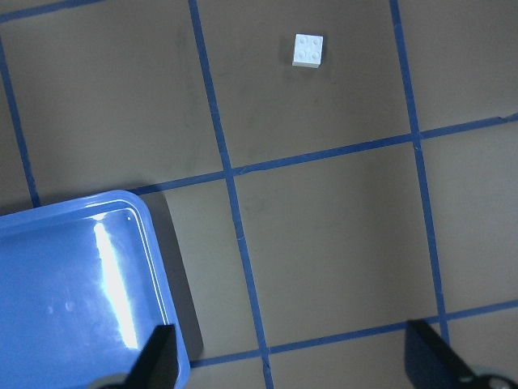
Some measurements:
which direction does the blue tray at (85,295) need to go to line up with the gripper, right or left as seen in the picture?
right
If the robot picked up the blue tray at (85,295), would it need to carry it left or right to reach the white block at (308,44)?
right
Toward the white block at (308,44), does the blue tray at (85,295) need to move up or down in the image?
up
